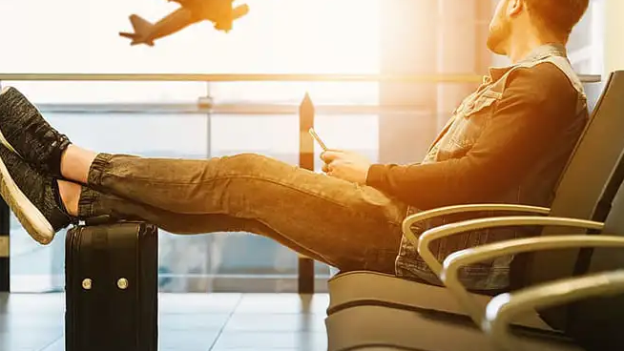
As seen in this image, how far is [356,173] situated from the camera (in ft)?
6.18

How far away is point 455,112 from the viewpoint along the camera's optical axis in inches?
80.9

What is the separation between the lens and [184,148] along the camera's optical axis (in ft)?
12.7

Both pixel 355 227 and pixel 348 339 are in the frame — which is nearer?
pixel 348 339

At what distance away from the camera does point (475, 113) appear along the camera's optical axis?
1.84m

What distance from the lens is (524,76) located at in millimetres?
1730

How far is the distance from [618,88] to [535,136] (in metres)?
0.19

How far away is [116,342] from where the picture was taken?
1.87m

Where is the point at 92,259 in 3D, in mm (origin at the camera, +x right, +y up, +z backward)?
(-513, -197, -1869)

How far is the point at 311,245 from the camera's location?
188 cm

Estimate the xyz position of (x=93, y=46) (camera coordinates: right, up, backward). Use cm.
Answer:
(-159, 94, -582)

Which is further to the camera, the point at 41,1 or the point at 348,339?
the point at 41,1

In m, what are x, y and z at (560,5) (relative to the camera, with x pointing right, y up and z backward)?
(0.60, 0.41, -1.91)

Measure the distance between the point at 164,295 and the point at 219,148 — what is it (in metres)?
0.83

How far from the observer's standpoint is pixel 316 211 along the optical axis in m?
1.87

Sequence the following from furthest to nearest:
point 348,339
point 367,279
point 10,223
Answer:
1. point 10,223
2. point 367,279
3. point 348,339

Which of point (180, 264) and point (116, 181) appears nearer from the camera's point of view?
point (116, 181)

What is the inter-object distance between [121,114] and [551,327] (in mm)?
2890

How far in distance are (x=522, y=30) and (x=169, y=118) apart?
2306mm

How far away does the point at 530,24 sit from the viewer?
196 centimetres

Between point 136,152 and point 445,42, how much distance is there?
2.62 metres

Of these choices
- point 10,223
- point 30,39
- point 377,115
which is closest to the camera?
point 10,223

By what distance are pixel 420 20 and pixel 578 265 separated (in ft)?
14.8
